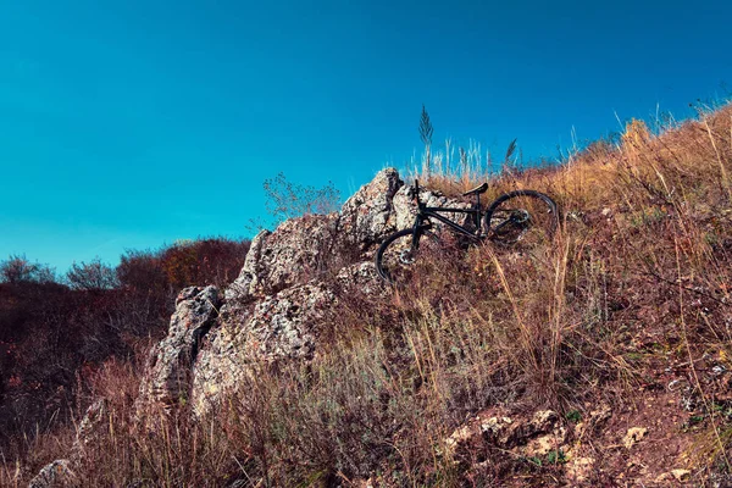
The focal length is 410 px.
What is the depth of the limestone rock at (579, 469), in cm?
183.2
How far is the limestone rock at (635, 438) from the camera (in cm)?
187.9
